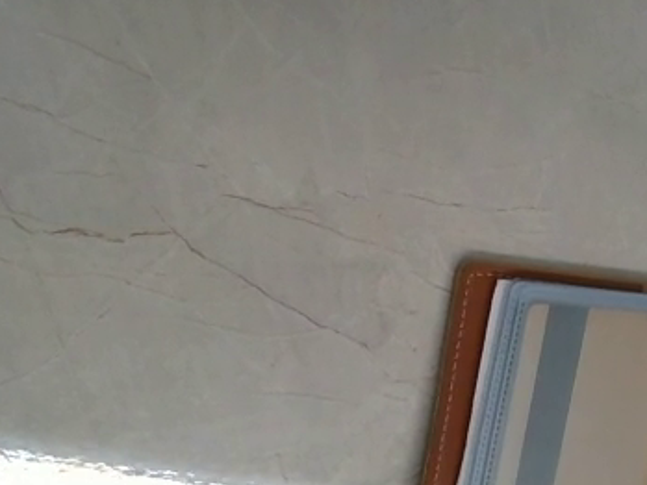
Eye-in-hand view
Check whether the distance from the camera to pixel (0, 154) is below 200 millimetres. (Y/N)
Y

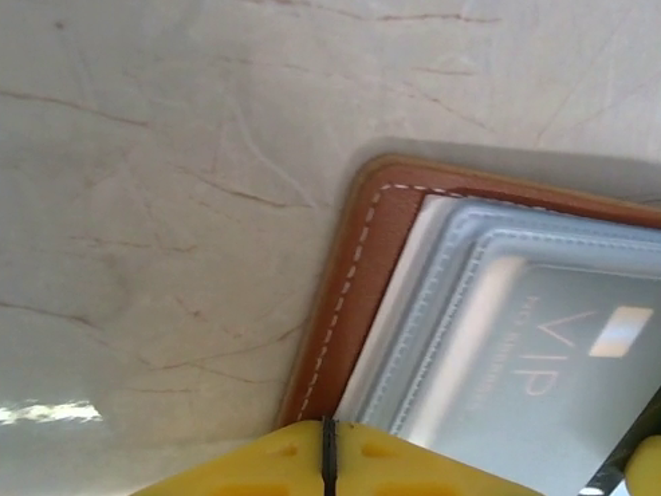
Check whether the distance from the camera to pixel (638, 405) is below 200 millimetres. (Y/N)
Y

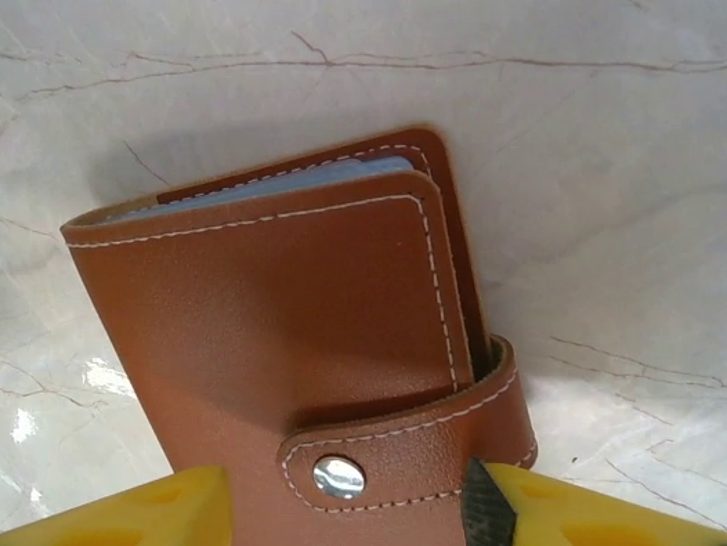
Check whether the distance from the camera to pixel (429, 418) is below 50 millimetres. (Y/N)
N

